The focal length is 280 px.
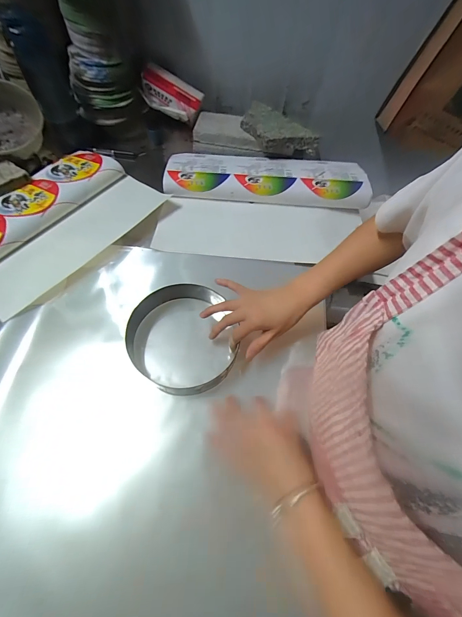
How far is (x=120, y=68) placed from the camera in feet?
2.169

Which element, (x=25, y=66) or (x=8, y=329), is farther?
(x=25, y=66)

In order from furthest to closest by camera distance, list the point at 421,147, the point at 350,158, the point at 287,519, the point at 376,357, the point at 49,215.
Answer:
the point at 350,158 > the point at 421,147 > the point at 49,215 > the point at 287,519 > the point at 376,357

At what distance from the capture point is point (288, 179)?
658mm

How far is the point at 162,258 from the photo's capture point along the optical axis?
0.568 m

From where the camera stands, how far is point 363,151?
88.4cm

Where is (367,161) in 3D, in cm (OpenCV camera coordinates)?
(45.1, -48.9, 91.6)

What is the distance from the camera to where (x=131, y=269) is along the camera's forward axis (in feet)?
1.827

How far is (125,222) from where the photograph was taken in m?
0.641

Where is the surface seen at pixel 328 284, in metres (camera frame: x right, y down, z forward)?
(0.148, -0.037, 0.422)

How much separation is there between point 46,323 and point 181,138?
0.656 m

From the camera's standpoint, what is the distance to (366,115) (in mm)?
785

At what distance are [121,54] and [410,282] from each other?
871 mm

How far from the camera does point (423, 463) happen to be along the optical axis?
0.185 meters

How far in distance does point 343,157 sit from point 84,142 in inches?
30.96

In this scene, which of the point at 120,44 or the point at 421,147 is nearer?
the point at 120,44

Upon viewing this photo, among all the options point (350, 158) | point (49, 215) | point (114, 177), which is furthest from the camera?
point (350, 158)

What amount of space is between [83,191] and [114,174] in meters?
0.093

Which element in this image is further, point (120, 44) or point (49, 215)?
point (120, 44)

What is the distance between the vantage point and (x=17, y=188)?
614mm

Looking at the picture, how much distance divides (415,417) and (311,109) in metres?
0.885

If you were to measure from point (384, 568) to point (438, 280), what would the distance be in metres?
0.278

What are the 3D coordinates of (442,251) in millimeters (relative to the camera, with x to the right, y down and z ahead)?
(160, -43, 210)
